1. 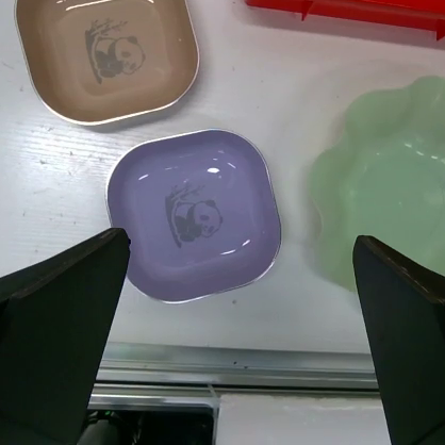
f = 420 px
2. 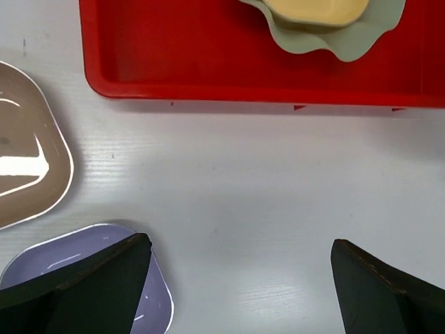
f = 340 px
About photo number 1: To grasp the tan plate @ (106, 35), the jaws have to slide left.
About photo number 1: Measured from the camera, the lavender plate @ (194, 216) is 39.8 centimetres away.
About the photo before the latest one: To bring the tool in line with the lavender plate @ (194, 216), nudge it left.
